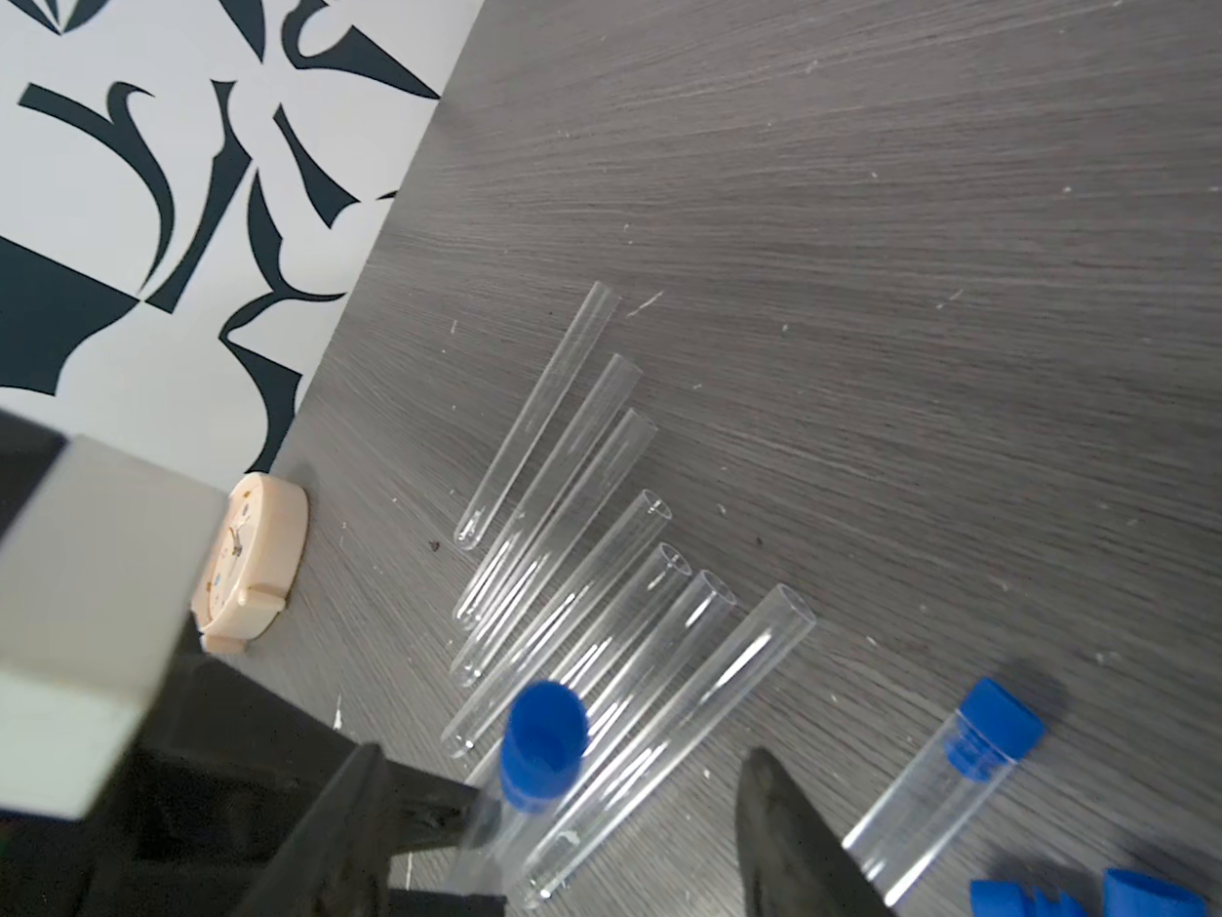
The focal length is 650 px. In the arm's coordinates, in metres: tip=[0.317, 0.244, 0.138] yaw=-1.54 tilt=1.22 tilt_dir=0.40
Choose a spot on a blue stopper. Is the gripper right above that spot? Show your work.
Blue stopper: pixel (1153, 911)
Going straight down, the gripper lands at: (939, 827)
Error right in the picture ≈ 0.042 m
Error up in the picture ≈ -0.016 m
Picture right, in the arm's axes = (cos(yaw), sin(yaw)) = (cos(-1.54), sin(-1.54)) = (0.031, -1.000)
Picture up, in the arm's axes = (-sin(yaw), cos(yaw)) = (1.000, 0.031)
Move = error right × picture right + error up × picture up = 0.042 × (0.031, -1.000) + (-0.016) × (1.000, 0.031) = (-0.015, -0.042) m
Goal = tip + move = (0.317, 0.244) + (-0.015, -0.042) = (0.302, 0.202) m
Length of the move = √((-0.015)² + (-0.042)²) = 0.045 m
Lined up (within 0.02 m)? 0.045 ≥ 0.02, so no
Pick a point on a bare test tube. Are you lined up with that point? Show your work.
Bare test tube: pixel (587, 326)
Going straight down, the gripper lands at: (939, 827)
Error right in the picture ≈ -0.120 m
Error up in the picture ≈ 0.225 m
Picture right, in the arm's axes = (cos(yaw), sin(yaw)) = (cos(-1.54), sin(-1.54)) = (0.031, -1.000)
Picture up, in the arm's axes = (-sin(yaw), cos(yaw)) = (1.000, 0.031)
Move = error right × picture right + error up × picture up = -0.120 × (0.031, -1.000) + 0.225 × (1.000, 0.031) = (0.221, 0.127) m
Goal = tip + move = (0.317, 0.244) + (0.221, 0.127) = (0.538, 0.371) m
Length of the move = √(0.221² + 0.127²) = 0.255 m
Lined up (within 0.02 m)? 0.255 ≥ 0.02, so no
